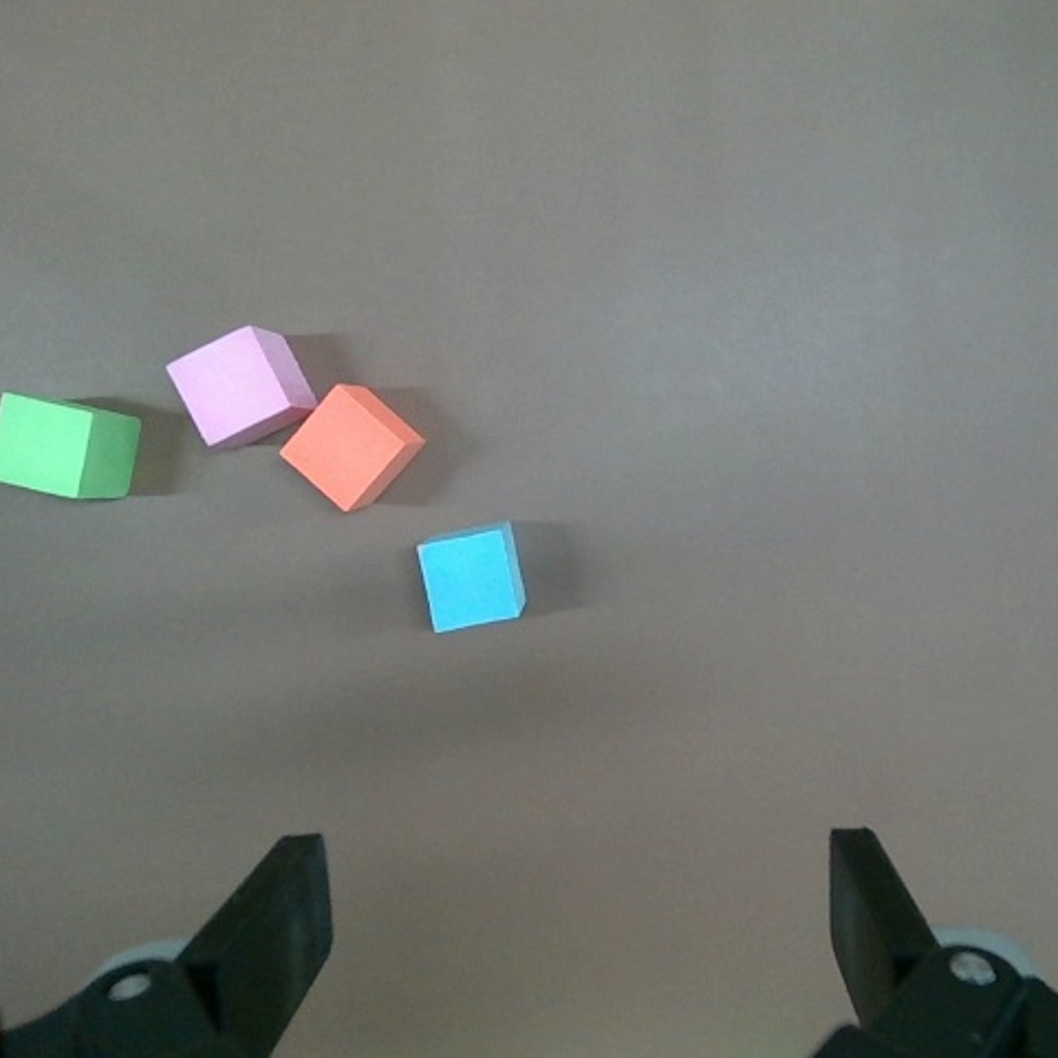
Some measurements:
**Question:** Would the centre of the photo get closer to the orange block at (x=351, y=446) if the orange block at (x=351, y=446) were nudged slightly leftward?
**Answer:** no

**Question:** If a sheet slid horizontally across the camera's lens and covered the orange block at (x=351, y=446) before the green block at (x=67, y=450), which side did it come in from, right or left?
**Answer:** right

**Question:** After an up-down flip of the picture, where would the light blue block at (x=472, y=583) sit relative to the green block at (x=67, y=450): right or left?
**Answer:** right

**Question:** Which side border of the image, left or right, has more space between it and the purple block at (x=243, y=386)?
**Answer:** right

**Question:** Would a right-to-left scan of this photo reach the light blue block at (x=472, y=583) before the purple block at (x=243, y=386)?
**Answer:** yes

